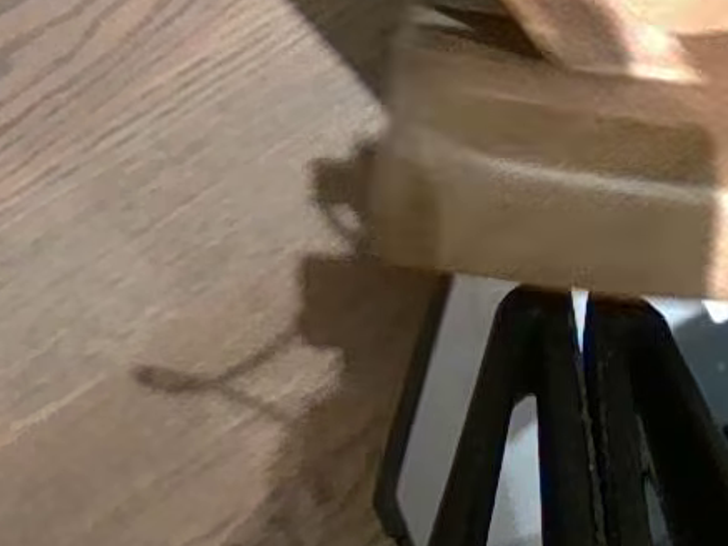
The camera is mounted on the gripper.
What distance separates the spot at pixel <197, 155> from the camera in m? 0.745
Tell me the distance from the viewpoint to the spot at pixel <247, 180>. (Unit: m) 0.749
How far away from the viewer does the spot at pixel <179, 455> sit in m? 0.812
